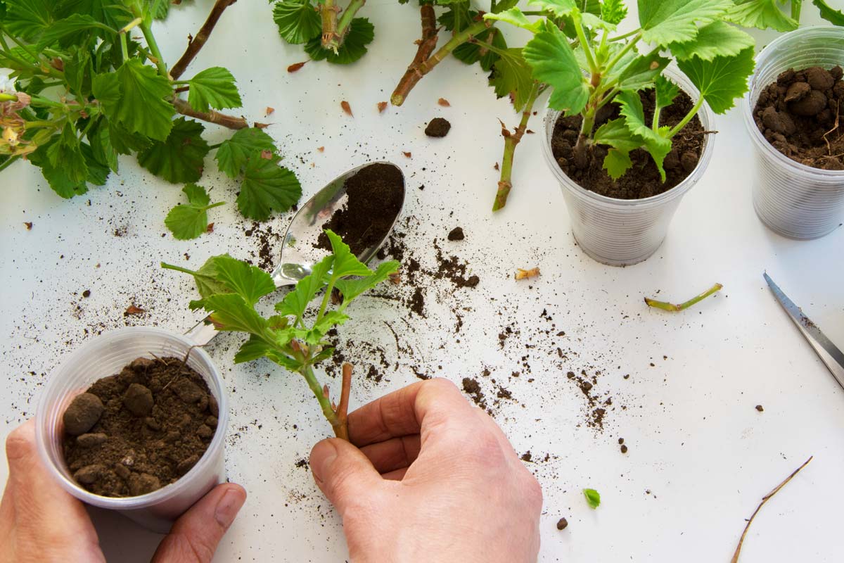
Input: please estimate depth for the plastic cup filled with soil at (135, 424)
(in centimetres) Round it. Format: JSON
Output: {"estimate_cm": 42}
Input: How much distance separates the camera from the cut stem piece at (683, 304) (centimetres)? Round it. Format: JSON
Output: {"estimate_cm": 48}
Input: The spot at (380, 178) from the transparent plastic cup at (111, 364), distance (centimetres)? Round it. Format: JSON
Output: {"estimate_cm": 14}
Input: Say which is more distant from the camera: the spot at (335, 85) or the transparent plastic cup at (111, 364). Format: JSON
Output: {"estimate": "spot at (335, 85)"}
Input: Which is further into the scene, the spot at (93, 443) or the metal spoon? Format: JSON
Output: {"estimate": "metal spoon"}
